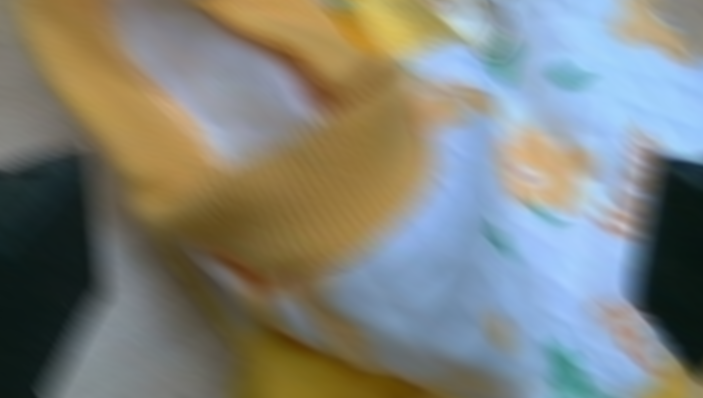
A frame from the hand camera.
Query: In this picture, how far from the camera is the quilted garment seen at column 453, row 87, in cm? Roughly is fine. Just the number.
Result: 15
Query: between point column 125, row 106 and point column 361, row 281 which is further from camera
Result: point column 125, row 106
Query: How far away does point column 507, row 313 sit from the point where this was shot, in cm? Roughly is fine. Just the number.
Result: 13
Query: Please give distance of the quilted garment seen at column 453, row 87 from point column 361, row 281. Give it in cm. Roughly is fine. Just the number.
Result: 6
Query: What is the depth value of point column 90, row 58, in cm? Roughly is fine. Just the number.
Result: 15
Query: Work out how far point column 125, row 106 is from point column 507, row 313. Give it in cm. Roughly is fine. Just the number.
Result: 9
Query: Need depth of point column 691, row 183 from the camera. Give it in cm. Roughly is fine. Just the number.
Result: 9
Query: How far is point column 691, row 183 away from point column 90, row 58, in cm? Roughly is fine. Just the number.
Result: 12
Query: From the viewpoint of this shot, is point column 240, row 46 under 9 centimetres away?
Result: No
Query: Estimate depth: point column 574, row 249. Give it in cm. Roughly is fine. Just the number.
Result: 16
